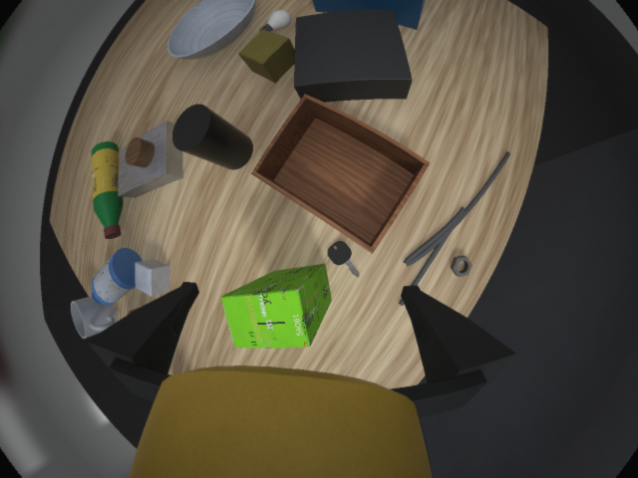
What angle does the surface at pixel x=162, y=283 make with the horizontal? roughly 90°
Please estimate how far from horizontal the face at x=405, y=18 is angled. roughly 90°
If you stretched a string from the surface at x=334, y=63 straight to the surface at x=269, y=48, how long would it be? roughly 7.8 cm
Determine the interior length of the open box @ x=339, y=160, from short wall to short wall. roughly 12.0 cm
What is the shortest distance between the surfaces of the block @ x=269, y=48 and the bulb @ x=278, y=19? roughly 2.4 cm
